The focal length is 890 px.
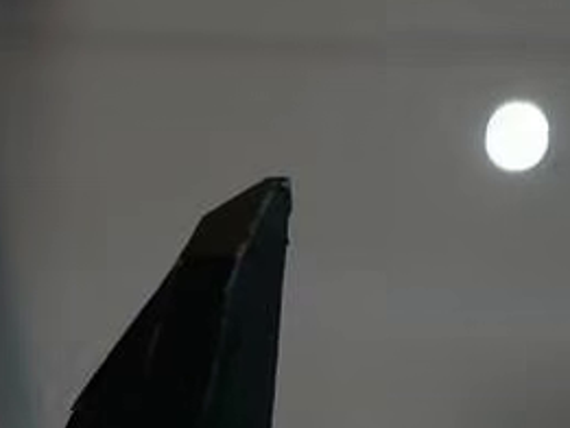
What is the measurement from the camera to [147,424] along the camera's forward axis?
0.078 metres

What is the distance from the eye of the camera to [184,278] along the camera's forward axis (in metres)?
0.090

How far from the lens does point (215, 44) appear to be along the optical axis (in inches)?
29.55

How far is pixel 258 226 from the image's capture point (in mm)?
98

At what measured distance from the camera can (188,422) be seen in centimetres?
7.8

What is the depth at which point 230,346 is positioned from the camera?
0.086 meters
